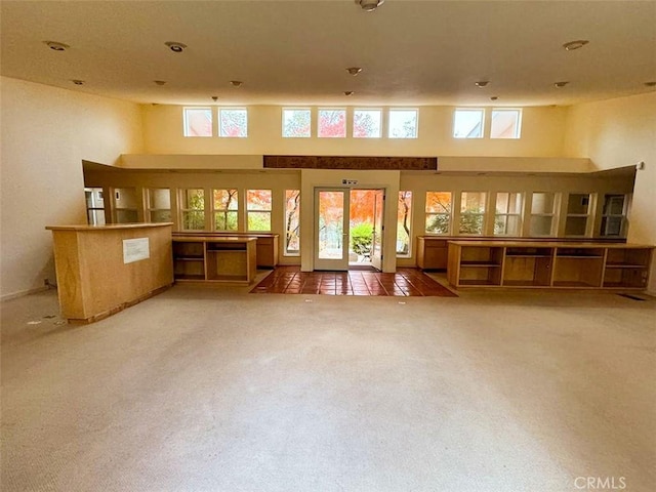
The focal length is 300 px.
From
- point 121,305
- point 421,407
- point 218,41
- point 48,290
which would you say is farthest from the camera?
point 48,290

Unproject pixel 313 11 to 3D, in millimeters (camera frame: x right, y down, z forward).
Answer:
(-147, -2320, 3010)

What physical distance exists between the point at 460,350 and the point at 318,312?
1.99m

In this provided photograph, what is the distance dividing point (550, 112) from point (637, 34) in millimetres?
5171

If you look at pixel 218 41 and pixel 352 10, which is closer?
pixel 352 10

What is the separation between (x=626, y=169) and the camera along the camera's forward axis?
6.62 meters

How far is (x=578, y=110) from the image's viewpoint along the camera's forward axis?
294 inches

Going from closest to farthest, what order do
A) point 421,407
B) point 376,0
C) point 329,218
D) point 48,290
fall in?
point 421,407, point 376,0, point 48,290, point 329,218

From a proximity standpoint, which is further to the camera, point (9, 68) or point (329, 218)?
point (329, 218)

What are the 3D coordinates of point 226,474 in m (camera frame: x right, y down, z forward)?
(-0.57, 1.28, 1.71)

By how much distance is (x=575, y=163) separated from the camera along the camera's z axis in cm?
718

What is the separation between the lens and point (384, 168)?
7402mm

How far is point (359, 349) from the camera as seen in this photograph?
3.29 m

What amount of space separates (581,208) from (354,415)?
9516mm

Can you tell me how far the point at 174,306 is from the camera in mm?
4629

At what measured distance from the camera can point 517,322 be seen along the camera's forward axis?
416 centimetres

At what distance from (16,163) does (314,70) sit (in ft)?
16.7

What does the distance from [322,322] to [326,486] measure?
8.02 ft

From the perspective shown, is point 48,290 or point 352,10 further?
point 48,290

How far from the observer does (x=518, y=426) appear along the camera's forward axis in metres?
2.10

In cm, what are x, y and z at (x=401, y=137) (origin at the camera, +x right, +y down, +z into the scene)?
(192, -284, 798)

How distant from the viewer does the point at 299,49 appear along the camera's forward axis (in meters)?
3.87

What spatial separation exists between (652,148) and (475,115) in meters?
3.55
